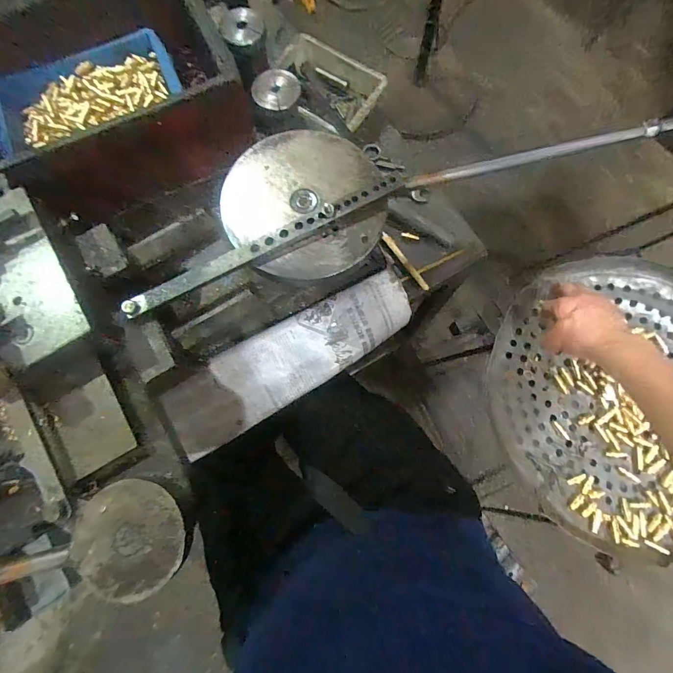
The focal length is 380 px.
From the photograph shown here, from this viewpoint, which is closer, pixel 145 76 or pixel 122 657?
pixel 145 76

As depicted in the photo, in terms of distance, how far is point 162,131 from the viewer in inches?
19.27

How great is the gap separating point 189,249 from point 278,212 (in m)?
0.126

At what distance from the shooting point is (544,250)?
4.022ft

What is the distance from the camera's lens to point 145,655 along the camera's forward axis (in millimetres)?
1116

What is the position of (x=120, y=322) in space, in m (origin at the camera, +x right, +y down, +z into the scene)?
(-0.233, -0.015, 0.411)

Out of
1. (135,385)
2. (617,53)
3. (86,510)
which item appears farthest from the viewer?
(617,53)

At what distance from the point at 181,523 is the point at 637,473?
573 mm

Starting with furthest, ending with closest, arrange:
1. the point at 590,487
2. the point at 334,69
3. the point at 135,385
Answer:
1. the point at 334,69
2. the point at 590,487
3. the point at 135,385

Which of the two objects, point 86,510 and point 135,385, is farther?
point 135,385

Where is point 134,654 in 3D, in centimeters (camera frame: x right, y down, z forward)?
(-58.7, 92.7, 111.3)

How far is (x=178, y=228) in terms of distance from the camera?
456mm

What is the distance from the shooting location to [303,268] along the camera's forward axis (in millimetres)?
427

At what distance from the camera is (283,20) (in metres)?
0.708

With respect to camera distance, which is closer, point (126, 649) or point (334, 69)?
point (334, 69)

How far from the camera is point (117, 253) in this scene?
44.0cm

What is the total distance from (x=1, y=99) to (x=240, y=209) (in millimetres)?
402

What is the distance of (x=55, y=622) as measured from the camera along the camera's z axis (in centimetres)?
112.9

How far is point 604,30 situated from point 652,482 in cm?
181.7

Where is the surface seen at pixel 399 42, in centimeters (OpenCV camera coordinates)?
(23.3, -108.0, 140.3)

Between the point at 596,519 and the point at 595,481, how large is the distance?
4.7 centimetres

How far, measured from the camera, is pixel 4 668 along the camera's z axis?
3.567ft

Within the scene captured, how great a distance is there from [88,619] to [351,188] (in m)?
1.434
